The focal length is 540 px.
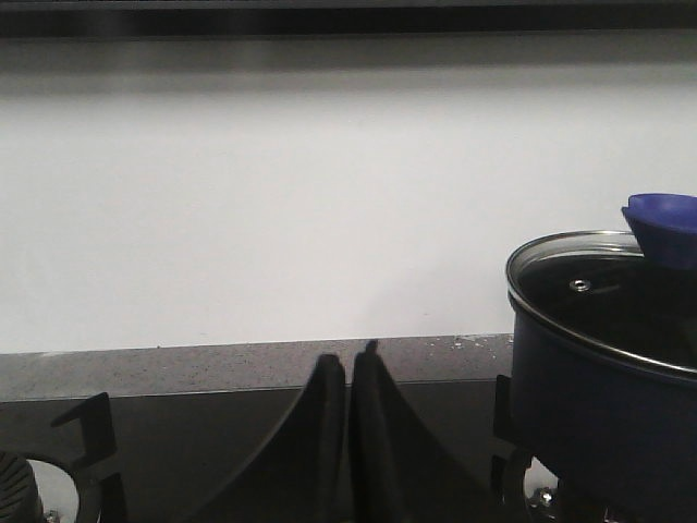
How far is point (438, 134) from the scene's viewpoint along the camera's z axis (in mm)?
514

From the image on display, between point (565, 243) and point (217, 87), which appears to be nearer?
point (565, 243)

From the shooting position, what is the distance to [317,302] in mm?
562

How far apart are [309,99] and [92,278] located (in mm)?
282

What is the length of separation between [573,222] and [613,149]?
7.9 cm

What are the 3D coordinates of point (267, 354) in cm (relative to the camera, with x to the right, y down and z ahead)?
(-8.4, 11.7, 54.9)

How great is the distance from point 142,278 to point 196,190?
111mm

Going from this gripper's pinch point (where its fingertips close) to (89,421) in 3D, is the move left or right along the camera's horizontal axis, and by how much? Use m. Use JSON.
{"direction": "left", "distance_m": 0.179}

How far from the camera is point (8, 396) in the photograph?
492 mm

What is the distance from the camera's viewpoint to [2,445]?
0.419 meters

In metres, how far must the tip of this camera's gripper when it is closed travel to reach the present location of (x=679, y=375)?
0.172

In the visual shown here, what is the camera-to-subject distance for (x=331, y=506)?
0.205 feet

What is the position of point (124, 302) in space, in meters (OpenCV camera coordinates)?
(-0.230, 0.064, 0.554)

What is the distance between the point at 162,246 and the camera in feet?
1.758

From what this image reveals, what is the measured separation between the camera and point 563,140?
0.520m

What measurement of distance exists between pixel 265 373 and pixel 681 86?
0.479 meters

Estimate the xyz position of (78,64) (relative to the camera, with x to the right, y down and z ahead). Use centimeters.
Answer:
(-23.9, -15.5, 48.0)

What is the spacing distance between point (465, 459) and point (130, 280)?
36.2 cm

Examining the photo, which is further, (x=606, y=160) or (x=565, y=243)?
(x=606, y=160)

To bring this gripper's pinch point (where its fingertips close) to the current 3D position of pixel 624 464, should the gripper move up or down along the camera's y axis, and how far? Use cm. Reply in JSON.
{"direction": "down", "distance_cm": 6.9}

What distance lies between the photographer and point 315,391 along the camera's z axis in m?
0.092

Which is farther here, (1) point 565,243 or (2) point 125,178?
(2) point 125,178

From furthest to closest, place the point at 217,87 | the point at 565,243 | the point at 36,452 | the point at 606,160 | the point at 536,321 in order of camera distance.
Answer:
the point at 606,160, the point at 217,87, the point at 36,452, the point at 565,243, the point at 536,321

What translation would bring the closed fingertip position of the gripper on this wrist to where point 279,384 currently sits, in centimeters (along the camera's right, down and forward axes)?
(-6.4, 10.0, 37.9)

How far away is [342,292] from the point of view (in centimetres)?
55.9

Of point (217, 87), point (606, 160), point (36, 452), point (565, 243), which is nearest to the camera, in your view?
point (565, 243)

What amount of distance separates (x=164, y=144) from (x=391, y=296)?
26.9cm
